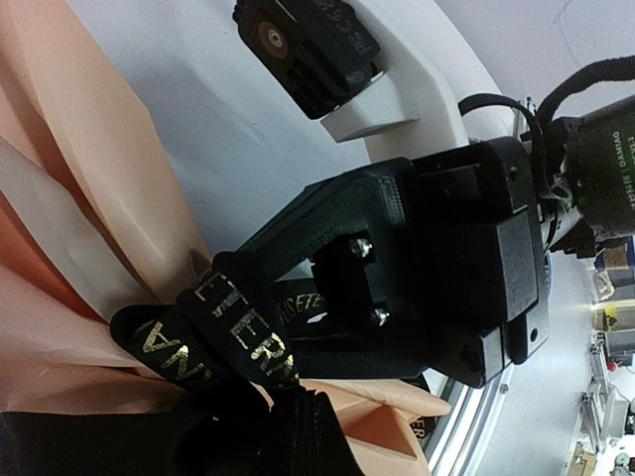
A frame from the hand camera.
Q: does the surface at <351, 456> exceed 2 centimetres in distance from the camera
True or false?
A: true
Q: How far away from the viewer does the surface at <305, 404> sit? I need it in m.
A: 0.081 metres from the camera.
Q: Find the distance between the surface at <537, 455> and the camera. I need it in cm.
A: 34.2 centimetres.
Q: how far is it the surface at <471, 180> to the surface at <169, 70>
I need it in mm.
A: ~182 millimetres
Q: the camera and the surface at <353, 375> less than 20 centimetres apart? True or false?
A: true
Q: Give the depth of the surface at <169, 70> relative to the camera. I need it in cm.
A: I'd estimate 17.8 centimetres.
